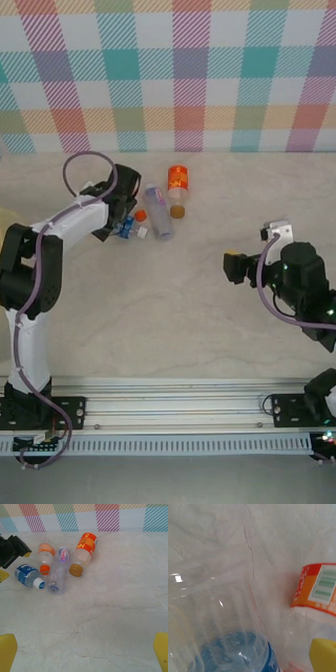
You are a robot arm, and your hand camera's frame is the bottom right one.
From the viewpoint of this photo, the orange-labelled bottle at column 328, row 593 is 13.2 centimetres away.
Of the two, the spot at pixel column 177, row 629 and the spot at pixel column 268, row 598, the one nearest the camera is the spot at pixel column 177, row 629.
The picture puts the spot at pixel column 334, row 656 at a depth of 7.7 centimetres.
The distance between the lens and the spot at pixel column 191, row 539 is 14.1 centimetres.
